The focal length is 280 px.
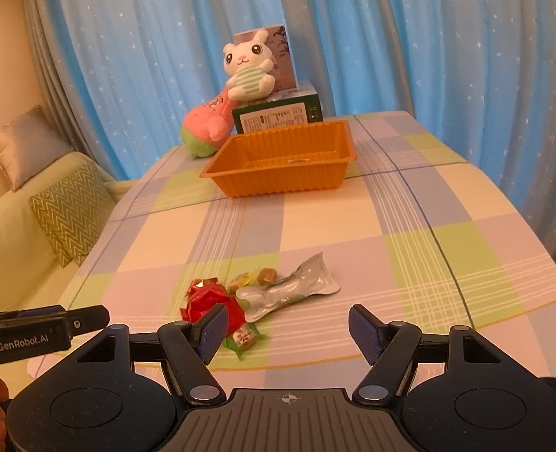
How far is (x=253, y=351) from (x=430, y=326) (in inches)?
7.31

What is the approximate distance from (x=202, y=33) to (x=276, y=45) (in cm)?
41.9

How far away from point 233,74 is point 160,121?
685 millimetres

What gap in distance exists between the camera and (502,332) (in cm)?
21.4

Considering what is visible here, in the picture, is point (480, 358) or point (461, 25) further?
point (461, 25)

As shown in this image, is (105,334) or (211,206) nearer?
(105,334)

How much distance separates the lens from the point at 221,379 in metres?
0.26

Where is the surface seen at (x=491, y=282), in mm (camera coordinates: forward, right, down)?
(265, 250, 63)

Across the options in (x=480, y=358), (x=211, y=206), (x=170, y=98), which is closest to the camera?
(x=480, y=358)

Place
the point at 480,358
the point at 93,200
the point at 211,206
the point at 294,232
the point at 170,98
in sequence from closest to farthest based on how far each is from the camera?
the point at 480,358 < the point at 294,232 < the point at 211,206 < the point at 170,98 < the point at 93,200

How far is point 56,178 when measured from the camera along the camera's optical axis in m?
1.08

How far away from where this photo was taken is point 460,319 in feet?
0.80

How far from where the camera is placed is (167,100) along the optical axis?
3.515 feet

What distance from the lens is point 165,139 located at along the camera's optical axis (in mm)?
1221

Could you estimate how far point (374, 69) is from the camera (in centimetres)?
79.6

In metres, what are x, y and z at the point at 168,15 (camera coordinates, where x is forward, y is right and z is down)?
(0.779, -0.400, -0.767)

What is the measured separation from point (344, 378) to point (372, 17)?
90.8cm

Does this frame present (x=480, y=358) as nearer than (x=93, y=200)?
Yes

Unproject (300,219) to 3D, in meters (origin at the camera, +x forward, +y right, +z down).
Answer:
(0.447, 0.034, -0.010)

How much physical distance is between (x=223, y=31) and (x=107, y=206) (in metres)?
0.96

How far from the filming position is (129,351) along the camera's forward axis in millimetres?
69

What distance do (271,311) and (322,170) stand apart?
0.25 m

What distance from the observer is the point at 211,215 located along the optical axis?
1.684 feet
